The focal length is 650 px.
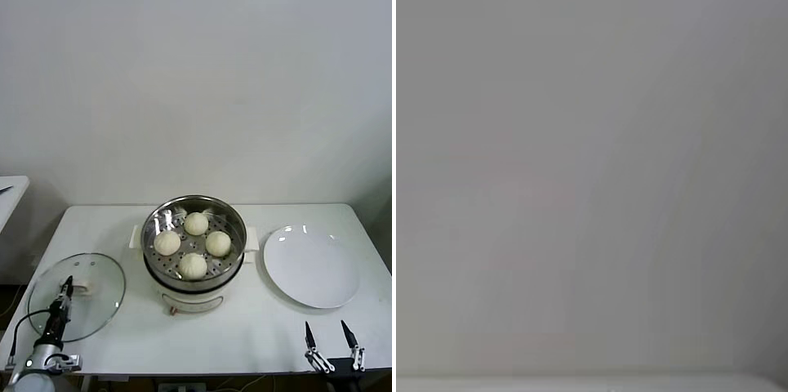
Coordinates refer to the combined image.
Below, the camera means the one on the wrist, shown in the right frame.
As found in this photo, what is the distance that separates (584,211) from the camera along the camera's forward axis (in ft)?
2.557

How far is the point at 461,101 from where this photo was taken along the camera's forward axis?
74.5 cm

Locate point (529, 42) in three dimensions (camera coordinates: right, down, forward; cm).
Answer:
(-7.6, -17.5, 75.9)

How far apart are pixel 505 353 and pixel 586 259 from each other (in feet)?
0.490

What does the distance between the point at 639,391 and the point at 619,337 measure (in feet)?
0.267

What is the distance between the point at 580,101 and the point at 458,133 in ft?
0.479

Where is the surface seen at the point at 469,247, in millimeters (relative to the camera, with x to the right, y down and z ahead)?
(-145, 60, 751)

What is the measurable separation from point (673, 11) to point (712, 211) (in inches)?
9.31

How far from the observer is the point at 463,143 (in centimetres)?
74.7

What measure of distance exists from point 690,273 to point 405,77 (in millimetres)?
409

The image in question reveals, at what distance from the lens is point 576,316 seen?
2.561 ft

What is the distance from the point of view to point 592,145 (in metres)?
0.779

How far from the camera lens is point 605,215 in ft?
2.575

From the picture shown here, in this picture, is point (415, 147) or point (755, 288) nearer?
point (415, 147)

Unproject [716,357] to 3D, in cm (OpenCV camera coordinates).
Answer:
(14.7, 19.9, 82.1)

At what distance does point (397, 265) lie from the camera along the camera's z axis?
73.3cm

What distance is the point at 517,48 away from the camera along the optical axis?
0.757 metres

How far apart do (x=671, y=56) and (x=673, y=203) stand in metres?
0.170

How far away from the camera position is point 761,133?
2.693 feet
